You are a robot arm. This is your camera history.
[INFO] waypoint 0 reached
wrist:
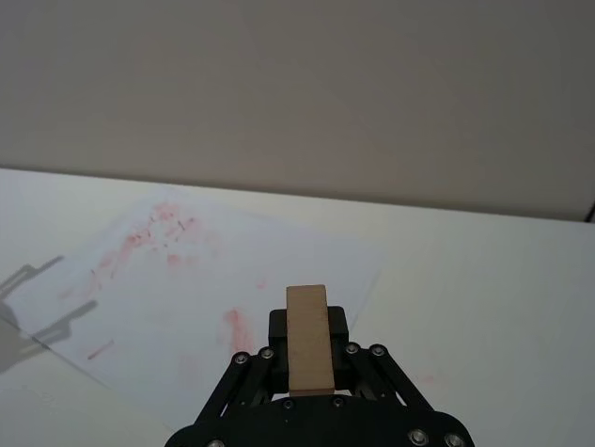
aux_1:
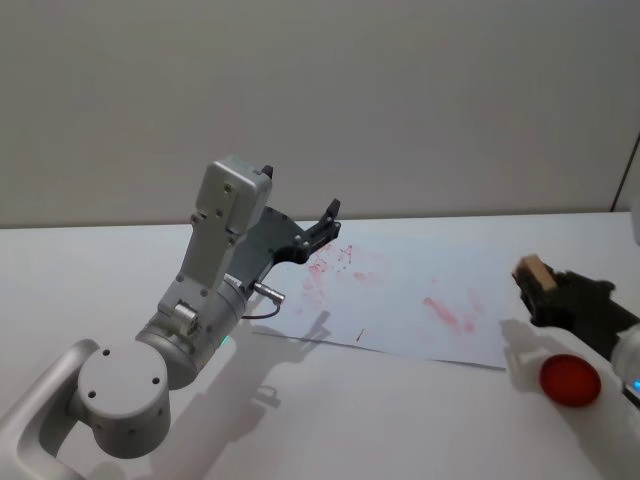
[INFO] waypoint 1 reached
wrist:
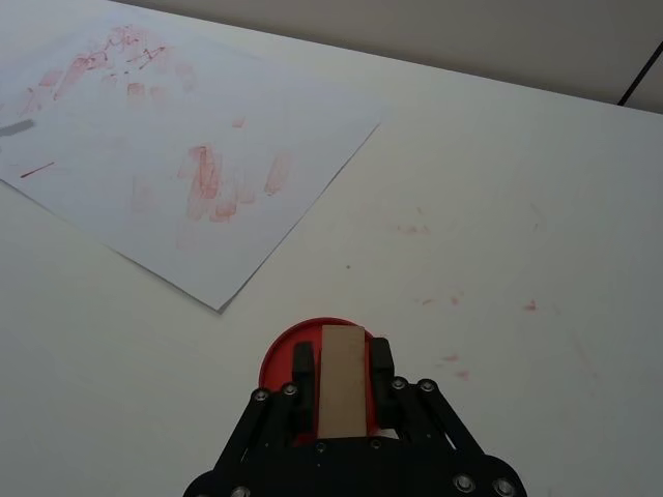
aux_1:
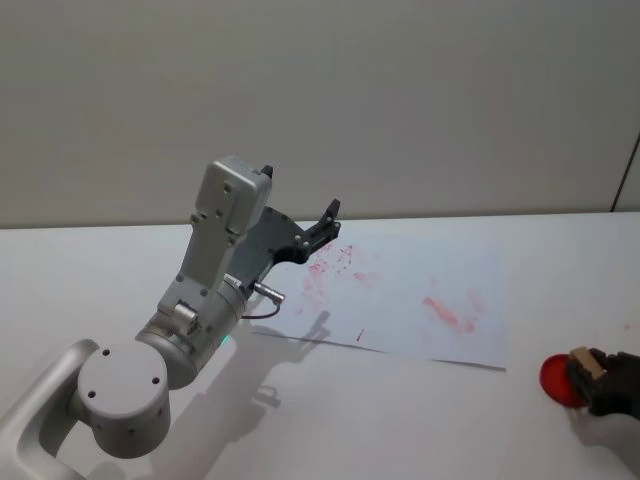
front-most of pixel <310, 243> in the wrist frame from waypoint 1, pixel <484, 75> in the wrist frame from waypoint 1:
Pixel <310, 243> in the wrist frame from waypoint 1
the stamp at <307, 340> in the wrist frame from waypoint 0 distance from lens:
5.7 inches
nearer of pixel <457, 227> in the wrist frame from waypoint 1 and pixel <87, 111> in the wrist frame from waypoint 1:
Pixel <457, 227> in the wrist frame from waypoint 1
